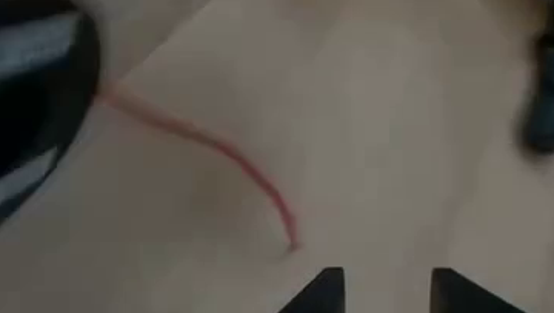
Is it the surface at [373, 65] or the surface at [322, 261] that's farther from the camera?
the surface at [373, 65]
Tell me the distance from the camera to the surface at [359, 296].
7 inches
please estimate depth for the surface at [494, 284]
7 inches
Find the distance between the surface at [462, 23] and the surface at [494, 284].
6 inches
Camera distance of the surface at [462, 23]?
10 inches
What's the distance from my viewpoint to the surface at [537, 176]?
9 inches
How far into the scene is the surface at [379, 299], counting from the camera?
7 inches
